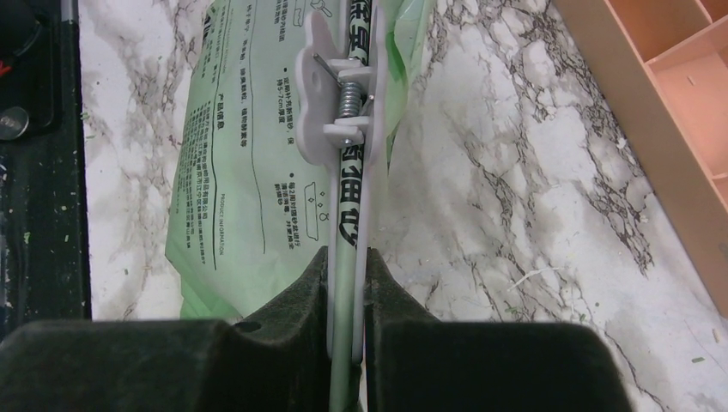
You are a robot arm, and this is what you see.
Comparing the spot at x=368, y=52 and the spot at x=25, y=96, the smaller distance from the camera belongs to the spot at x=368, y=52.
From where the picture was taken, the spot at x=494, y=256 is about 25.1 centimeters away.
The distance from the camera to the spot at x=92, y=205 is 28.9 centimeters.
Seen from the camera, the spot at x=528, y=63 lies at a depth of 28.3 centimeters.
